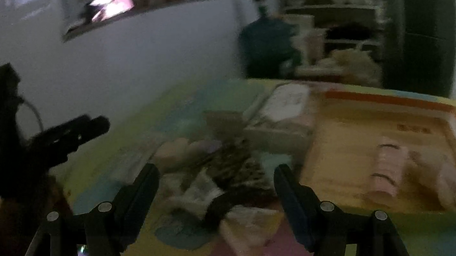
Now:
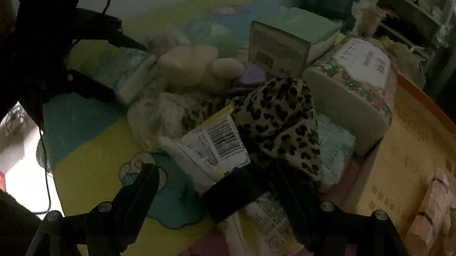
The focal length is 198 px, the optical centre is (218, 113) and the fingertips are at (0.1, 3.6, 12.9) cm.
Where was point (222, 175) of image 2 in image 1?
[209, 204]
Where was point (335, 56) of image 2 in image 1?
[261, 111]
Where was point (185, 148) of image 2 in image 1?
[185, 198]
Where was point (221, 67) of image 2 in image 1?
[192, 149]
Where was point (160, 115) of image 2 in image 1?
[167, 187]
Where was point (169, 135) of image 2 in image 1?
[174, 195]
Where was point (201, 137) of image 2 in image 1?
[193, 189]
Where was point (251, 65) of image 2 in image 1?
[211, 140]
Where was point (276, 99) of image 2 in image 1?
[229, 154]
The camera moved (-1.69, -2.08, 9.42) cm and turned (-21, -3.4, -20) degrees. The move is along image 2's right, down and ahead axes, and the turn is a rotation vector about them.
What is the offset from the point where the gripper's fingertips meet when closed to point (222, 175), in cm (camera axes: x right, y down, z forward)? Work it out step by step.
In image 1: (209, 204)
Lens distortion: too large to triangulate
Estimated depth ≈ 10.4 cm
Right of the camera = (x − centre x) × depth ÷ focal length = (222 − 218) × 10.4 ÷ 198 = 0.2 cm
Down from the camera = (y − centre y) × depth ÷ focal length = (175 − 113) × 10.4 ÷ 198 = 3.3 cm
From the fingertips = (right, down, depth) − fingertips = (0.2, 3.3, 10.4) − (0.1, 3.6, 12.9) = (0.1, -0.3, -2.5) cm
Between the fingers? yes
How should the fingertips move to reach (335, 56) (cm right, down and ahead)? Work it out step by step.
In image 1: (261, 111)
Lens distortion: too large to triangulate
Estimated depth ≈ 14.8 cm
Right of the camera ≈ 10.3 cm
Down from the camera ≈ -5.0 cm
From the fingertips = (right, down, depth) − fingertips = (10.3, -5.0, 14.8) − (0.1, 3.6, 12.9) = (10.2, -8.6, 1.9) cm
Between the fingers? no
